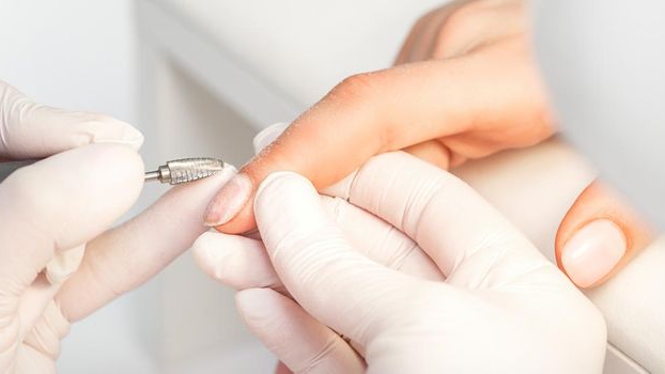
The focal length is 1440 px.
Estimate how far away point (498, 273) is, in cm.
30.6
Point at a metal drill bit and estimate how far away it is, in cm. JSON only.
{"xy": [186, 170], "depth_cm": 32.7}
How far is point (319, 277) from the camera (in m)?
0.307
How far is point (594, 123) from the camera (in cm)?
17.8
